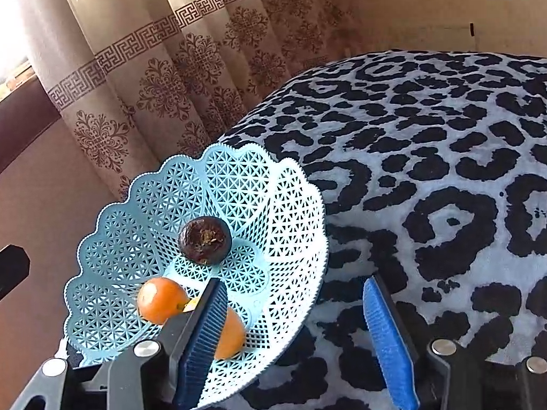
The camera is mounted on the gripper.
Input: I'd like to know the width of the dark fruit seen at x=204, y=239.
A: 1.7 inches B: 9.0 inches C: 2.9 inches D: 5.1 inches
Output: A
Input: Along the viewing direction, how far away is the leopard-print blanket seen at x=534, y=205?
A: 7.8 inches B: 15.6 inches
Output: A
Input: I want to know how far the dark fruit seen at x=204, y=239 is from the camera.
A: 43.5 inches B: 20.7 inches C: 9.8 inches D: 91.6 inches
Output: C
